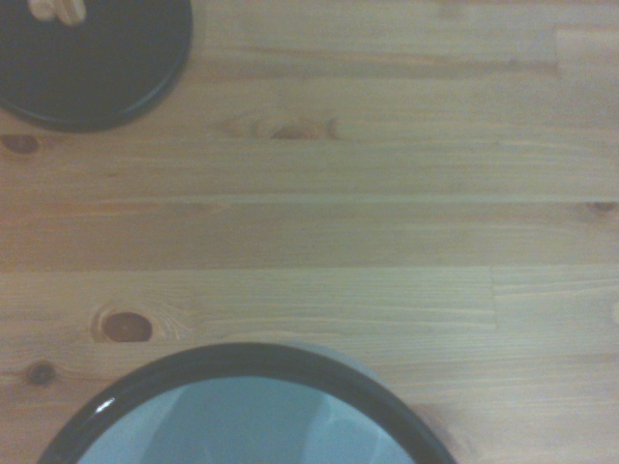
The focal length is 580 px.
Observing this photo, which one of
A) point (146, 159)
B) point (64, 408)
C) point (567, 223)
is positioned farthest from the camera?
point (567, 223)

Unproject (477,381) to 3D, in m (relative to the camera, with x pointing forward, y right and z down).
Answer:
(0.404, 0.117, 0.098)

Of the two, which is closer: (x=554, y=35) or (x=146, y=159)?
(x=146, y=159)

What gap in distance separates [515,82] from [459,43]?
5.1cm

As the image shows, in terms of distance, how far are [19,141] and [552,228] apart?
37.5 cm

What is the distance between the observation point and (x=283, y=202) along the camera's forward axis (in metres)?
0.408

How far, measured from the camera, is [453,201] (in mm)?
422

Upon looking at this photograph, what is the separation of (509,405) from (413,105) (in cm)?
22.2

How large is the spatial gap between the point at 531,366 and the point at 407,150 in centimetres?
17.5

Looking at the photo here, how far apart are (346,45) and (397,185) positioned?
10.9 cm

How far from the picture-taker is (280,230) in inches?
15.92

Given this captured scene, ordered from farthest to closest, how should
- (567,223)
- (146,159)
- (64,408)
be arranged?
(567,223)
(146,159)
(64,408)

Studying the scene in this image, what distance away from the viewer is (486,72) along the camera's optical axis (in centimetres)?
44.0

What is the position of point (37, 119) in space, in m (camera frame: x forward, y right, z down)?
(0.383, -0.175, -0.078)

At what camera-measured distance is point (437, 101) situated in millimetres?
432

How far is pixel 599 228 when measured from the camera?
1.419 ft

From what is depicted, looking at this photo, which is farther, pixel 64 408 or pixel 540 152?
pixel 540 152

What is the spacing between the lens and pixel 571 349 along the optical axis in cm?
41.6

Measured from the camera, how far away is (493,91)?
0.438 m

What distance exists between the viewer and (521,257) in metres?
0.422

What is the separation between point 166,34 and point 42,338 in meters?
0.216

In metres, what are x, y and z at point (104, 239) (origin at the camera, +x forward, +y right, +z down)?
(0.390, -0.133, 0.000)

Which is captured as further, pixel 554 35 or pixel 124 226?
pixel 554 35
